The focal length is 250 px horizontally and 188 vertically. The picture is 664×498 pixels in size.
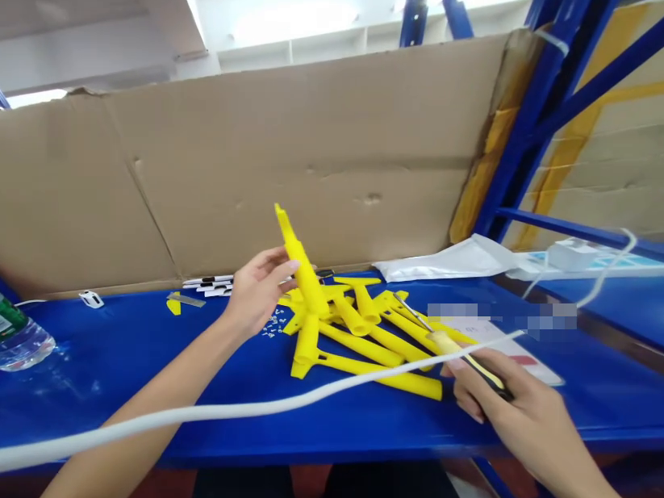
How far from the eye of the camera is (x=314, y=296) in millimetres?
346

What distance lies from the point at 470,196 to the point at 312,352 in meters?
0.505

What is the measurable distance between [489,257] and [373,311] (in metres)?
0.323

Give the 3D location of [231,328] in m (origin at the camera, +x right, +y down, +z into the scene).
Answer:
(-0.117, 0.126, 0.281)

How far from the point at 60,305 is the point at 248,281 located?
646 mm

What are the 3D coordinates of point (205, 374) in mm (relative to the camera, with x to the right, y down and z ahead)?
(-144, 195, 268)

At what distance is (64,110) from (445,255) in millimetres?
829

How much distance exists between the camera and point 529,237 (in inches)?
29.83

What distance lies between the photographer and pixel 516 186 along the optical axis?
0.610 meters

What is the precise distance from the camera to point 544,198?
679 millimetres

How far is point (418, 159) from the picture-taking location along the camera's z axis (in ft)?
1.744

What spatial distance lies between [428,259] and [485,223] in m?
0.138

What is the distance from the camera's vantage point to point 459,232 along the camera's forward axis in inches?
27.15

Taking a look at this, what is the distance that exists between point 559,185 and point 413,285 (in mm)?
365

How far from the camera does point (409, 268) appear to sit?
2.160 feet

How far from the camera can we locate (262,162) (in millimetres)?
432

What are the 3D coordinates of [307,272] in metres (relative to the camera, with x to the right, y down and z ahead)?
(-0.034, 0.041, 0.342)

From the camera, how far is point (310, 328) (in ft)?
1.400
